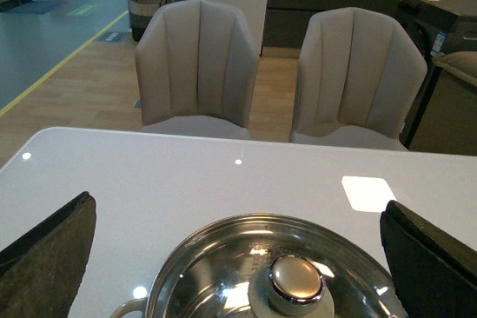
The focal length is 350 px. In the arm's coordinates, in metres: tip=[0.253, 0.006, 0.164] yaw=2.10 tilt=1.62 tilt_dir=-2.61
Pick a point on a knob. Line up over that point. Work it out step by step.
Knob: at (294, 281)
Going straight down, the gripper lands: below the picture
Offset right in the picture ≈ 0.064 m
Offset up in the picture ≈ 0.099 m
Picture right, in the arm's axes = (cos(yaw), sin(yaw)) = (cos(2.10), sin(2.10)) = (-0.505, 0.863)
Picture up, in the arm's axes = (-sin(yaw), cos(yaw)) = (-0.863, -0.505)
Move = offset right * picture right + offset up * picture up = 0.064 * (-0.505, 0.863) + 0.099 * (-0.863, -0.505) = (-0.118, 0.005) m
New position = tip + move = (0.253, 0.006) + (-0.118, 0.005) = (0.135, 0.011) m
Length of the move = sqrt((-0.118)^2 + 0.005^2) = 0.118 m
Lined up to begin with (within 0.02 m)? 0.118 >= 0.02, so no
